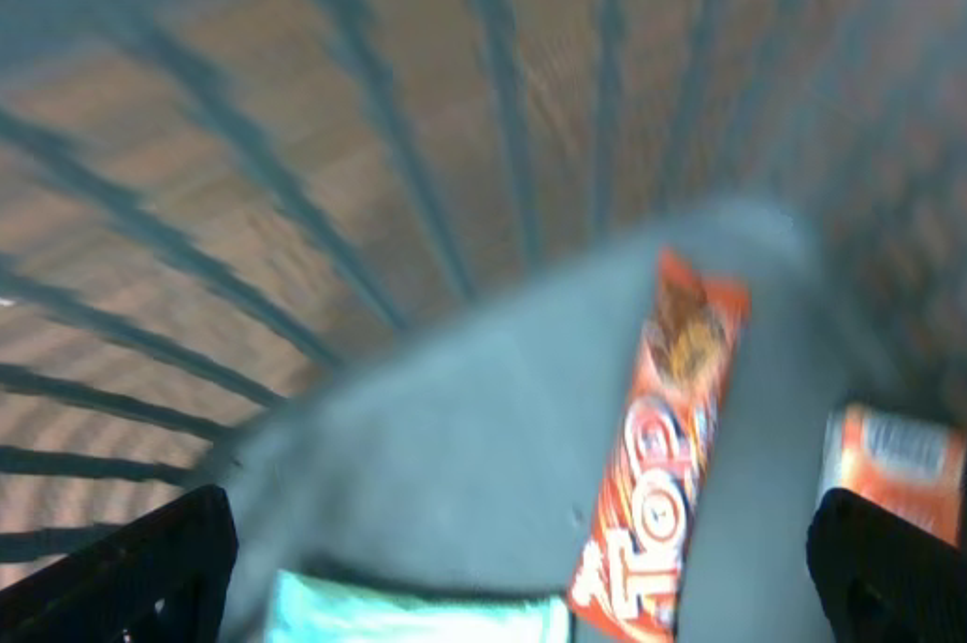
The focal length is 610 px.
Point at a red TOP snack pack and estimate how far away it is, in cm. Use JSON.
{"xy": [621, 595], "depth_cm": 26.3}
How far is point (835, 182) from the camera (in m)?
0.294
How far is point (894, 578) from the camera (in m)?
0.073
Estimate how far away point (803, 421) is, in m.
0.295
